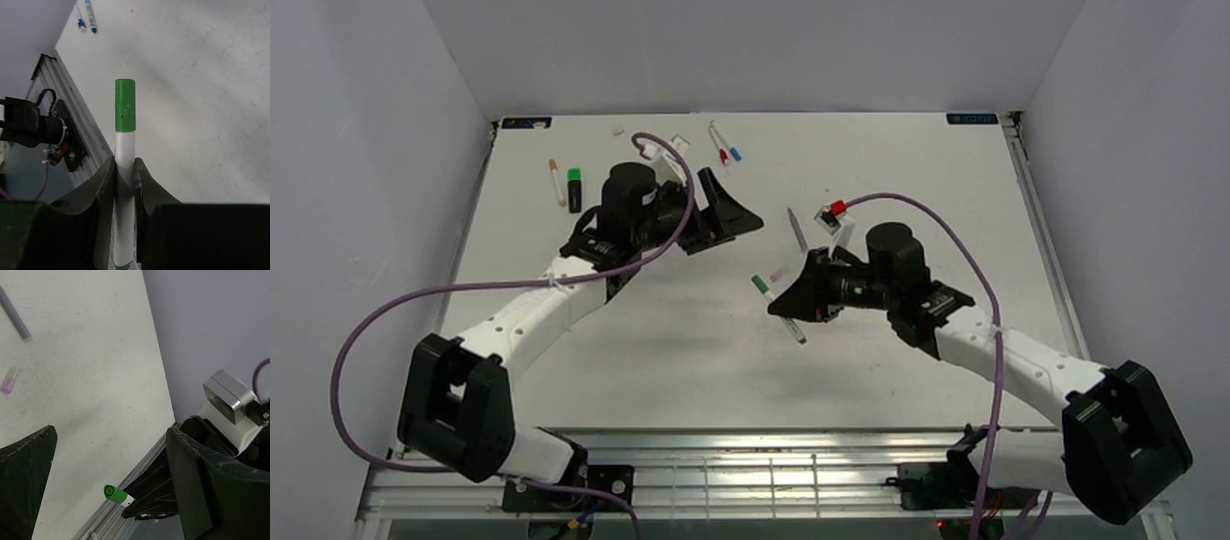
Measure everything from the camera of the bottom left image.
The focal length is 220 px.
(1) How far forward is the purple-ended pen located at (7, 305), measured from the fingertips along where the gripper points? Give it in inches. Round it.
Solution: Roughly 9 inches.
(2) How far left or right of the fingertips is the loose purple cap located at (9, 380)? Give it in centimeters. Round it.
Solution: Left by 15 centimeters.
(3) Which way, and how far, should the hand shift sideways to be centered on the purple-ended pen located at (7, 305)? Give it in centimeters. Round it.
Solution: Left by 15 centimeters.
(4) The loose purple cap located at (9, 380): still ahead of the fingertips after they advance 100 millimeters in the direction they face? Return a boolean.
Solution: True
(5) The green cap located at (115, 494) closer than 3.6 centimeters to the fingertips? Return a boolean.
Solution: False
